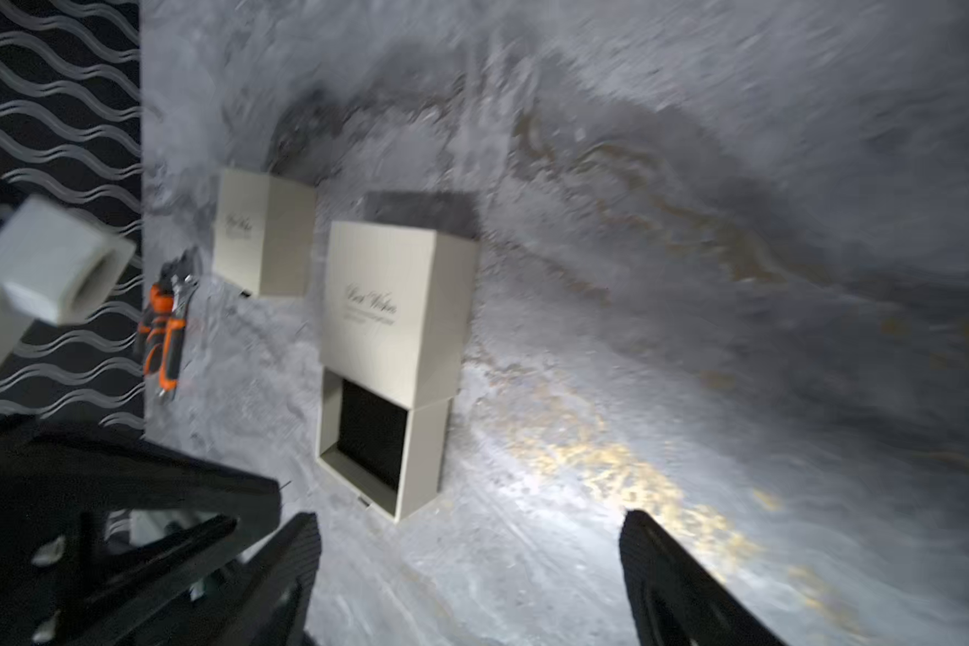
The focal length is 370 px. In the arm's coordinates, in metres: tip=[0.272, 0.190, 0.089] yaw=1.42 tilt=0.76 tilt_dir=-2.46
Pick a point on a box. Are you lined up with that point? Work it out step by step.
Box: pixel (397, 320)
Going straight down, the gripper lands at: (582, 449)
Error right in the picture ~ -0.079 m
Error up in the picture ~ 0.053 m
Picture right, in the arm's axes = (cos(yaw), sin(yaw)) = (cos(1.42), sin(1.42)) = (0.150, 0.989)
Picture up, in the arm's axes = (-sin(yaw), cos(yaw)) = (-0.989, 0.150)
Move = error right * picture right + error up * picture up = -0.079 * (0.150, 0.989) + 0.053 * (-0.989, 0.150) = (-0.064, -0.070) m
Target = tip + move = (0.272, 0.190) + (-0.064, -0.070) = (0.208, 0.120) m
Length of the move = sqrt((-0.064)**2 + (-0.070)**2) = 0.095 m
Lined up (within 0.02 m)? 0.095 >= 0.02, so no
